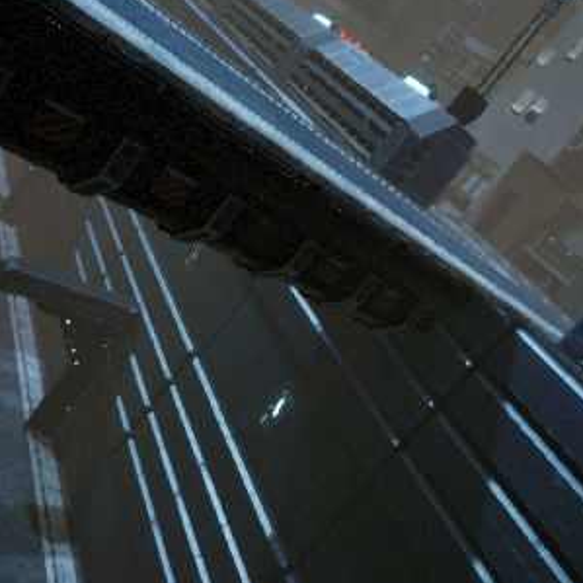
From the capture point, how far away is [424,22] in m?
33.4

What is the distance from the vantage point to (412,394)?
10.5m

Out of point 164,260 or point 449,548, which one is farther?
point 164,260

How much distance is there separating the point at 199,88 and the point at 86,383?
47.7 feet

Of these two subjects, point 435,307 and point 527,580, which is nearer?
point 527,580

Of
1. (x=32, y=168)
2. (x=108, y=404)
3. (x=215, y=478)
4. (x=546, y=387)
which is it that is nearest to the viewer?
(x=546, y=387)

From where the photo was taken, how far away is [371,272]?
30.5ft

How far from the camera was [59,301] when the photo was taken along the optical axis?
16750 mm

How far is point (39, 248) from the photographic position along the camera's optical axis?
84.5ft

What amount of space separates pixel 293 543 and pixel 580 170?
2075cm

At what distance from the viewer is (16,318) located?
23.1 meters

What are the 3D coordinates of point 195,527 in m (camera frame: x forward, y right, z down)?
(13.34, -1.91, 4.95)

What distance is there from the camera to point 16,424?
1900 centimetres

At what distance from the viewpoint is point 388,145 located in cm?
1370

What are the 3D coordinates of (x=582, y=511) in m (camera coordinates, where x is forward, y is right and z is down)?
(7.84, 3.90, 2.95)

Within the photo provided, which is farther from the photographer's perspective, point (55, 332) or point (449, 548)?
point (55, 332)

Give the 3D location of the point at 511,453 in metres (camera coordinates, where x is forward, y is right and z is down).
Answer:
(8.82, 3.28, 2.40)

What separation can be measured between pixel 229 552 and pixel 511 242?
21886 millimetres

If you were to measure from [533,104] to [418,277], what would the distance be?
2073 cm

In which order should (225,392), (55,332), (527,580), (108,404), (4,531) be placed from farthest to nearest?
(55,332), (108,404), (4,531), (225,392), (527,580)

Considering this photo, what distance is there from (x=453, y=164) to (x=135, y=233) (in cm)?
1037

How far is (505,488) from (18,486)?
43.7 ft

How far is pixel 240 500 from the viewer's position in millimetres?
12645
